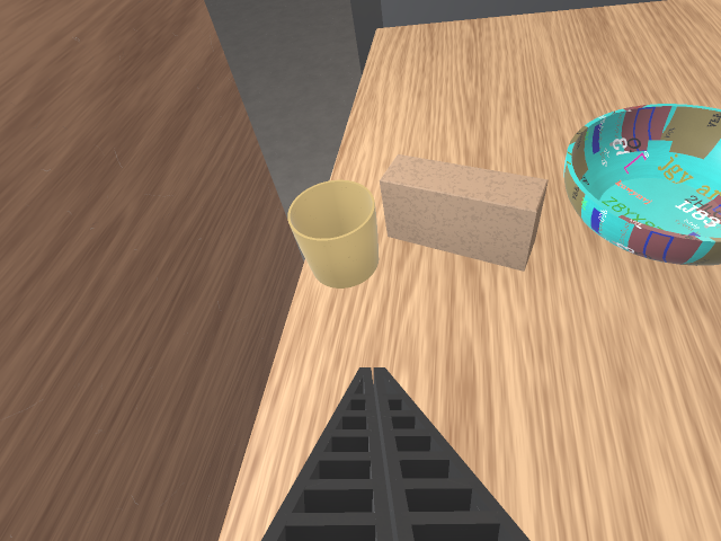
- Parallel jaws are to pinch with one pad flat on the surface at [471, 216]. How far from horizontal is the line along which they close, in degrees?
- roughly 0°
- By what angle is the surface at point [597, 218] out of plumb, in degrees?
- roughly 7°
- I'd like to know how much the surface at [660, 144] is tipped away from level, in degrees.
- roughly 54°
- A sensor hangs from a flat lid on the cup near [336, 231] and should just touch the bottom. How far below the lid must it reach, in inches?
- roughly 2.1 inches
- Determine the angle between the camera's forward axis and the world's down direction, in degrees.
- roughly 41°
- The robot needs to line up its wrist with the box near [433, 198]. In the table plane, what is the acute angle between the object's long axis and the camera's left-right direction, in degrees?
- roughly 27°
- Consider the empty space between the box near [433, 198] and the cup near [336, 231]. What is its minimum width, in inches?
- roughly 0.4 inches
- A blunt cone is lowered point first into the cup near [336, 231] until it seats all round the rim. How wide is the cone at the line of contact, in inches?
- roughly 2.2 inches
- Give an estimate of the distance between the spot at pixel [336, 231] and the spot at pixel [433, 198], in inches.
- roughly 3.5 inches
